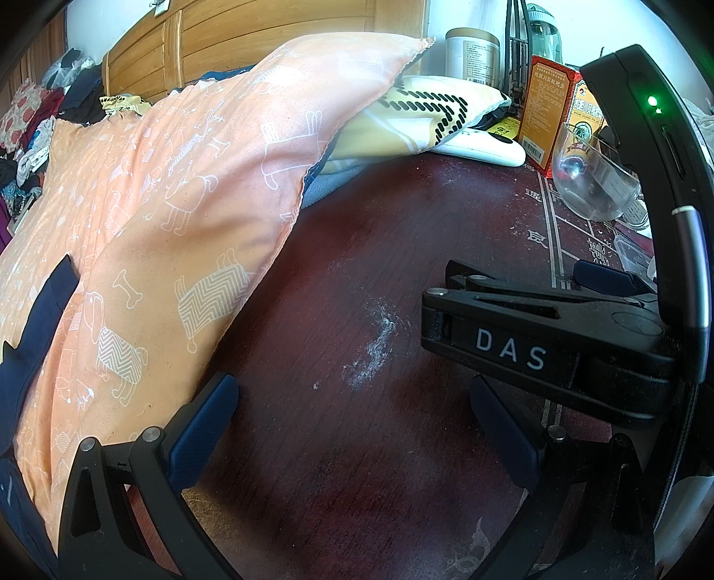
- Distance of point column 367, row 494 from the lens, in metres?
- around 0.098 metres
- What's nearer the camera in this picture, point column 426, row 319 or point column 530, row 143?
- point column 426, row 319
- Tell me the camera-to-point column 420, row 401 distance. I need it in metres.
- around 0.125 metres
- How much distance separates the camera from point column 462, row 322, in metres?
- around 0.087 metres
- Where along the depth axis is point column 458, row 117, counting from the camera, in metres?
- around 0.216 metres
